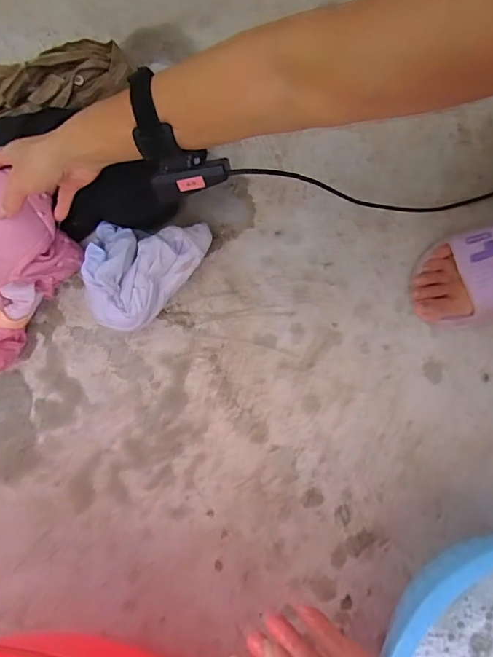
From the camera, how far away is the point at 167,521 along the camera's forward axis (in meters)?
0.596

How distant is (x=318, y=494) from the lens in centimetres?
58.5

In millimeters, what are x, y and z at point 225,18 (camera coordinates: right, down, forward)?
(-33, -475, 650)

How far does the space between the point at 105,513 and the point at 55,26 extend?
67.6 centimetres

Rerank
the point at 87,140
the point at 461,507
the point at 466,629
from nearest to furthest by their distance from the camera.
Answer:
the point at 87,140 < the point at 466,629 < the point at 461,507

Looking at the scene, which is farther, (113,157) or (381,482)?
(381,482)

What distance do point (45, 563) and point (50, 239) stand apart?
0.366 metres

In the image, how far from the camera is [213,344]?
1.979 ft

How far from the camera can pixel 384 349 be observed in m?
0.589

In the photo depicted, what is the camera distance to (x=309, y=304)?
59.9 cm

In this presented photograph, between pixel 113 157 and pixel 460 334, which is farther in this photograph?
pixel 460 334

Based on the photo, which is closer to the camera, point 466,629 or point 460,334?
point 466,629

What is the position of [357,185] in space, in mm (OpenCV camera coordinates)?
(153, -198, 614)

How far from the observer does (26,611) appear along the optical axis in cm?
59.8

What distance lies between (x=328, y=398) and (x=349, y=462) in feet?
0.247

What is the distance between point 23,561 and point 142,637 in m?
0.157

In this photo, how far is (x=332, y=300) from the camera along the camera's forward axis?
598 millimetres

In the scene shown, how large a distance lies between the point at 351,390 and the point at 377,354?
5.5 cm

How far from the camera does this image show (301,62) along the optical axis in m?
0.272

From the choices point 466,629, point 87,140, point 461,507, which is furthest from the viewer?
point 461,507

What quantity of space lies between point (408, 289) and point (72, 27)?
623mm

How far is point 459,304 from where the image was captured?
1.834ft

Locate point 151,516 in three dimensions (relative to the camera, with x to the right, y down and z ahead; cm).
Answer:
(-10.6, 20.9, 59.8)
